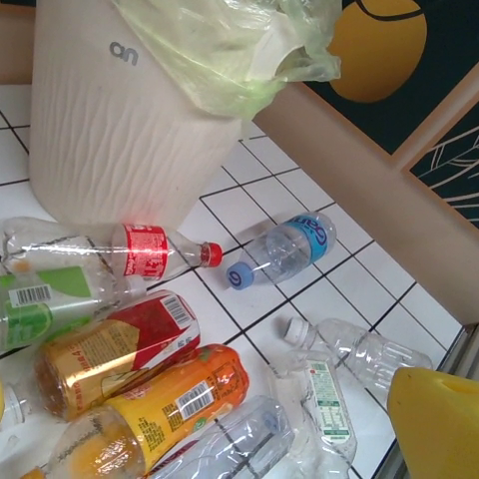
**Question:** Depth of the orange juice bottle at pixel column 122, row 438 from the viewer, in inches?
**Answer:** 11.5 in

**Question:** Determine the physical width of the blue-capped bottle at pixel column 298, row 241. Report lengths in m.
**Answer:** 0.066 m

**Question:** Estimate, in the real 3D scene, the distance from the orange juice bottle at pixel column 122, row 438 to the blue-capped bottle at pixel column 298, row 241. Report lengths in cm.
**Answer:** 32.9 cm

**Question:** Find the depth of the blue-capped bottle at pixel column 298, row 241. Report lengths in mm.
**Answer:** 515 mm

